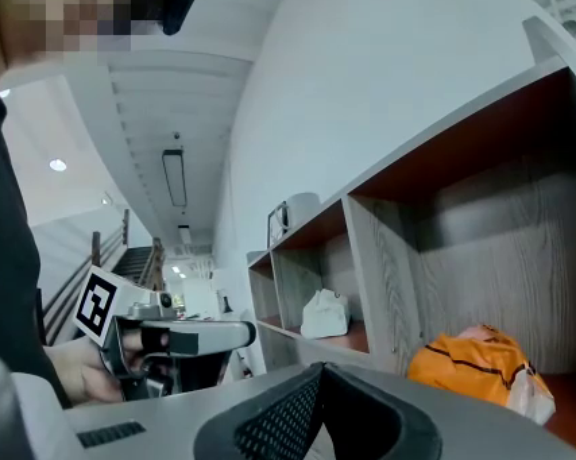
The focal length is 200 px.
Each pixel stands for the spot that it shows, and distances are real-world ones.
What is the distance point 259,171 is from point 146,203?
2.941 metres

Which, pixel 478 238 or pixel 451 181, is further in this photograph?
pixel 451 181

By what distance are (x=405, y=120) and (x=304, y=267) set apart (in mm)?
405

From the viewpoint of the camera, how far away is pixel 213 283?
1.627m

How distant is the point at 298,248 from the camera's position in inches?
21.36

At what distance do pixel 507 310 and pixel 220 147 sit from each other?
2.717 metres

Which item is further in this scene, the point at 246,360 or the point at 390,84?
the point at 246,360

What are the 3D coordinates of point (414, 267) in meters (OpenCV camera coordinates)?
(0.189, 0.052, 0.263)

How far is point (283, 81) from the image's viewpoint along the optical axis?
807 millimetres

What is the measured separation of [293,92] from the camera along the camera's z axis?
2.331ft

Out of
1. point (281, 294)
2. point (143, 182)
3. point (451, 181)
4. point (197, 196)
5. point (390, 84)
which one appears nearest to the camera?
point (451, 181)

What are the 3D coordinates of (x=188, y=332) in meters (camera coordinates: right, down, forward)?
(-0.093, 0.087, 0.163)

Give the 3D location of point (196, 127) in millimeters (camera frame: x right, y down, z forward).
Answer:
(-967, -1077, 2050)

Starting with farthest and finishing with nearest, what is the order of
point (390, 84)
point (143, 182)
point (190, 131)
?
1. point (143, 182)
2. point (190, 131)
3. point (390, 84)

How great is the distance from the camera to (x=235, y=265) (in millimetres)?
1846

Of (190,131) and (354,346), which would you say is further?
(190,131)

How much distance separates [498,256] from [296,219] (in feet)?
1.243

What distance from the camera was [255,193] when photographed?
3.791 ft

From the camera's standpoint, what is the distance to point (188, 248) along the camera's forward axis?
4.547 metres

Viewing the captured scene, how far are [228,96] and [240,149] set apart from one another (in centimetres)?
67.3

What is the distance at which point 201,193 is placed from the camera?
127.97 inches

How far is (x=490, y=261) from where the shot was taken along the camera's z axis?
0.574ft

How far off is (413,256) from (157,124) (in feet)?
8.092
